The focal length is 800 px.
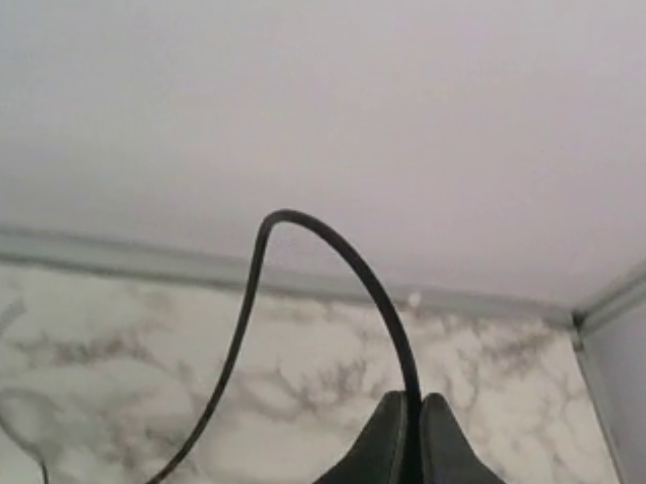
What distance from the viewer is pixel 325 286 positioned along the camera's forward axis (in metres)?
0.78

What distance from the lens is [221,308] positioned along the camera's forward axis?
698mm

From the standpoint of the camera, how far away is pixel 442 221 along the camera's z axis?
2.498 ft

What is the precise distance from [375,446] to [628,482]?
2.944 feet

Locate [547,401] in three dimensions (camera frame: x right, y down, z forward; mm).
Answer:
(250, 177, 849)

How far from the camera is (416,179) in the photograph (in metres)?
0.69

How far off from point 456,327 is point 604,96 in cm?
30.6

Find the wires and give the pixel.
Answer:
[298, 217]

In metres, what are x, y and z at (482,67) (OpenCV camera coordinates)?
(0.118, -0.128, 0.584)

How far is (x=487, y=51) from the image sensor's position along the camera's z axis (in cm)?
56.9

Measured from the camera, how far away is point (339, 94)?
58.8 centimetres

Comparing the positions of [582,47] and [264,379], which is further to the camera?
[264,379]

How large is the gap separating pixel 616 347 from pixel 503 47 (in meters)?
0.54

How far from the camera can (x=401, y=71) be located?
0.58 metres

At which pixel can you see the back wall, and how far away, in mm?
(387,21), 532 mm

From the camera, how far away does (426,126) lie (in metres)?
0.64

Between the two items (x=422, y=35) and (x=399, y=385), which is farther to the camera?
(x=399, y=385)

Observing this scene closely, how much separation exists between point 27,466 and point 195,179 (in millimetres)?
244

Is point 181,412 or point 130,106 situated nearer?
point 130,106
